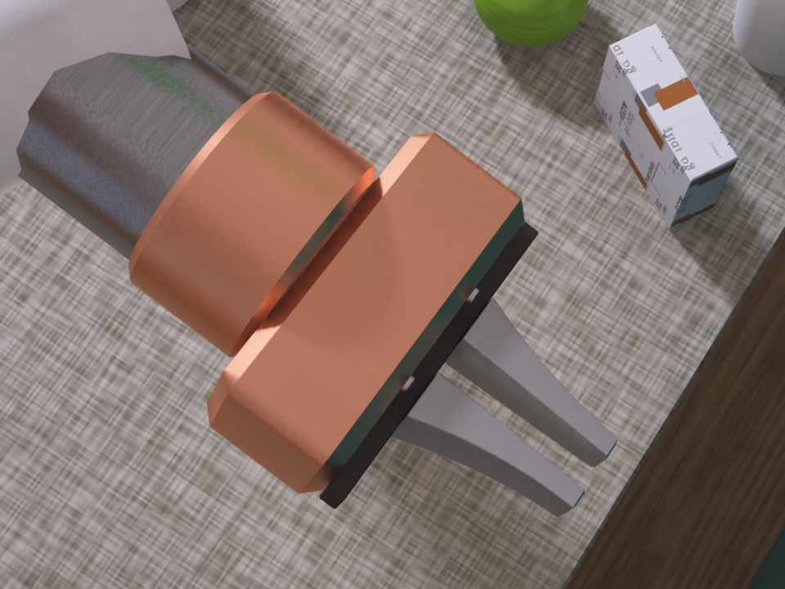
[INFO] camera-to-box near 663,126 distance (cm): 83.0
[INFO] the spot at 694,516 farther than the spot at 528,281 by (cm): 63.8
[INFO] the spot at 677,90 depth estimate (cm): 83.6
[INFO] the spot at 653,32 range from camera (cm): 84.6
